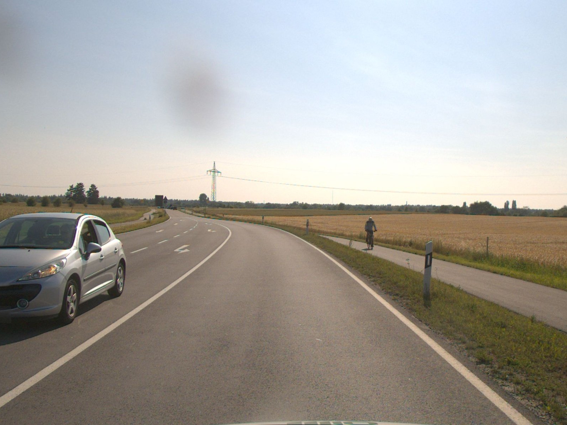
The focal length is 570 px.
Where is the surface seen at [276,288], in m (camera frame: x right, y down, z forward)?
(-0.13, 1.46, 11.58)

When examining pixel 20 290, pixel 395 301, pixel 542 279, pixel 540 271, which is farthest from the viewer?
pixel 540 271

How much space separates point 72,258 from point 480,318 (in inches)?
231

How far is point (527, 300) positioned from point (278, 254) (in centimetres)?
987

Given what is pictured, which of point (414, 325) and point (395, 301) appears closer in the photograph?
point (414, 325)

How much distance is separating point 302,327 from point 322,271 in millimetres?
6991

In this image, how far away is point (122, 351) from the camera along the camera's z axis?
641 cm

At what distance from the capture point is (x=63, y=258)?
801 cm

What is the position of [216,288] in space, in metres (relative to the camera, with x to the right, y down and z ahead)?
(-1.35, 1.46, 11.54)

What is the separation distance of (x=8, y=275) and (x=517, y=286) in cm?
1248

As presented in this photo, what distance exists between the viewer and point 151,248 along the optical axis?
2379 cm

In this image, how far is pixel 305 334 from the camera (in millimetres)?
7294

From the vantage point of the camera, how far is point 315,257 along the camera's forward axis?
62.7 feet

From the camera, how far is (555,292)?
14098 mm

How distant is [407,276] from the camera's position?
13647 mm

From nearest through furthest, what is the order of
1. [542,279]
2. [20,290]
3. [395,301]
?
[20,290] < [395,301] < [542,279]

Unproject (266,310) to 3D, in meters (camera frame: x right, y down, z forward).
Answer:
(-0.27, 1.47, 9.05)

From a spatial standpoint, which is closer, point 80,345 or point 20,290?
point 80,345

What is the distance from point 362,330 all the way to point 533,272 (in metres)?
13.8

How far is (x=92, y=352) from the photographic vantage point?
6337 mm

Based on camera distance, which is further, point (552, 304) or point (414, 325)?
point (552, 304)

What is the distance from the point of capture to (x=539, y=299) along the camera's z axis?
12474 millimetres

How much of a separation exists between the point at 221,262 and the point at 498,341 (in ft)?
37.2
